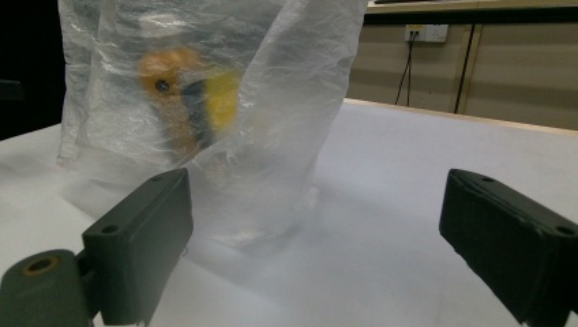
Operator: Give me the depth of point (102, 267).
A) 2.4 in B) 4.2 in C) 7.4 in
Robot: A
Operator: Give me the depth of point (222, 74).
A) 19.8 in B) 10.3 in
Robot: B
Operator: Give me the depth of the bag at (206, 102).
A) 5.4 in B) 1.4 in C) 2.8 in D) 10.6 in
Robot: D
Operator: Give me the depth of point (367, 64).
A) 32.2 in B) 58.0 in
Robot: B
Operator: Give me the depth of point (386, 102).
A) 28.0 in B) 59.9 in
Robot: B
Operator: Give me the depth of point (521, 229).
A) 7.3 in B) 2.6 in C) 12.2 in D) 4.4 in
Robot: B
